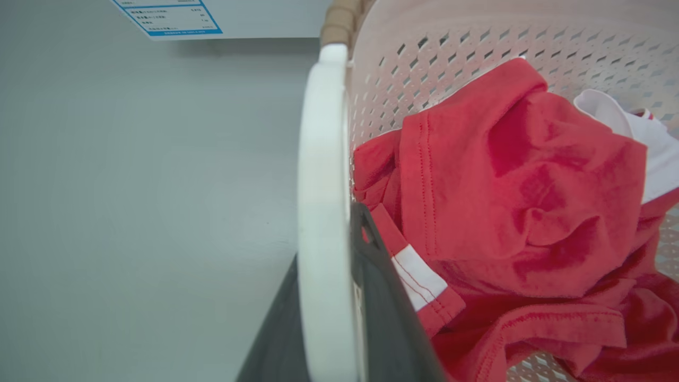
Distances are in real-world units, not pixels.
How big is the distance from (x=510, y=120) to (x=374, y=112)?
0.080m

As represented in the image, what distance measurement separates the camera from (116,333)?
0.642ft

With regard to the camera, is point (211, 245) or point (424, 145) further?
point (211, 245)

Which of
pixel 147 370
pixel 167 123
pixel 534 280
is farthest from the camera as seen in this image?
pixel 167 123

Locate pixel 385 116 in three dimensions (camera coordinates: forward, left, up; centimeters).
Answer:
(17.9, -3.2, 6.0)

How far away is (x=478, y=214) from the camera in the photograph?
14.2 cm

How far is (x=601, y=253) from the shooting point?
0.137m

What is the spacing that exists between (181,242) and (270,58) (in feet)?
0.626

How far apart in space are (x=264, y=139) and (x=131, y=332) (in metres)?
0.192

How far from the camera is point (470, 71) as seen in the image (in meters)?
0.167

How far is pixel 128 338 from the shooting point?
0.195 meters

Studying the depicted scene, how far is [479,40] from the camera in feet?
0.482

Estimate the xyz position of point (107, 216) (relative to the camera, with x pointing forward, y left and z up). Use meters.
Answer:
(0.215, 0.199, -0.012)

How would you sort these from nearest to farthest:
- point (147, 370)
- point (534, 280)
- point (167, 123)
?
point (534, 280)
point (147, 370)
point (167, 123)

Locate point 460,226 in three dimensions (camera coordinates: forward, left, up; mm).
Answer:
(142, -67, -13)

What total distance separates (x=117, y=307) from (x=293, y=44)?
282mm

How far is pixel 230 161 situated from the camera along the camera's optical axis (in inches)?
9.23

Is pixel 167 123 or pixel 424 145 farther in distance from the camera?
pixel 167 123

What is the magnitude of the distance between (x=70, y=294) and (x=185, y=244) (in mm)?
101

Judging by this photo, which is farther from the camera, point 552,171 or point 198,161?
point 198,161

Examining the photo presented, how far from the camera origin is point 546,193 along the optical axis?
0.148 meters

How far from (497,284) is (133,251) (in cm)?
27.2

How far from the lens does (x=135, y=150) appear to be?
0.227 meters
